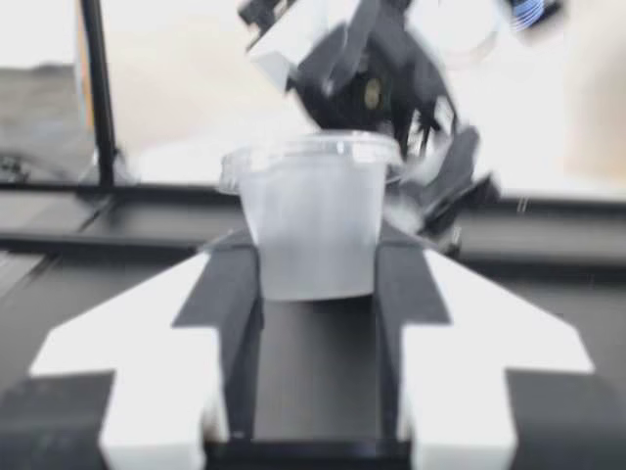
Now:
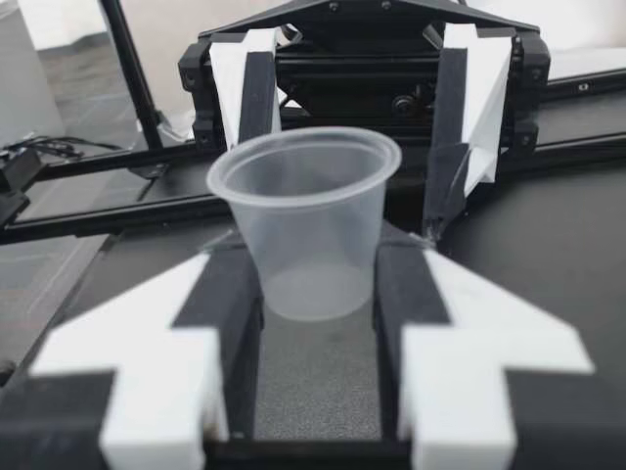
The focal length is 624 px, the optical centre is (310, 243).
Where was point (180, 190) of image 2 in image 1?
[123, 229]
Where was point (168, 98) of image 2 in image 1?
[128, 139]
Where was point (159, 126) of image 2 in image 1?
[115, 164]
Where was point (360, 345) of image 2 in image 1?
[283, 413]
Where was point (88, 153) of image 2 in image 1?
[35, 175]
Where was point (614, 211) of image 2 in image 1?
hidden
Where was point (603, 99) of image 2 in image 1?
[538, 222]
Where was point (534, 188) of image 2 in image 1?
hidden
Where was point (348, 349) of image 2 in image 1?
[271, 415]
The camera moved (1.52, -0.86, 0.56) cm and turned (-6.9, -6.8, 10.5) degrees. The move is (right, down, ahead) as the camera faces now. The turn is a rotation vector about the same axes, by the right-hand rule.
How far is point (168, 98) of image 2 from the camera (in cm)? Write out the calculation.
Match in image 1: (128, 139)
Lens distortion: small
Without the rotation = (128, 139) rotated by (6.9, 6.8, -10.5) degrees = (180, 93)
Disparity in x = 180 - 168 = 12 px
Pixels from centre = 180 - 310 = -130 px
Depth = (focal length × move right - pixels from centre × move ahead) / disparity = (624 × 1.52 - (-130) × 0.56) / 12 = (948.48 - (-72.8)) / 12 = 1021.28 / 12 = 85.1 cm
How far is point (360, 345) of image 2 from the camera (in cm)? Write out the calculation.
Match in image 1: (283, 413)
Lens distortion: small
Without the rotation = (283, 413) rotated by (6.9, 6.8, -10.5) degrees = (381, 331)
Disparity in x = 381 - 360 = 21 px
Pixels from centre = 381 - 310 = 71 px
Depth = (focal length × move right - pixels from centre × move ahead) / disparity = (624 × 1.52 - 71 × 0.56) / 21 = (948.48 - 39.76) / 21 = 908.72 / 21 = 43.3 cm
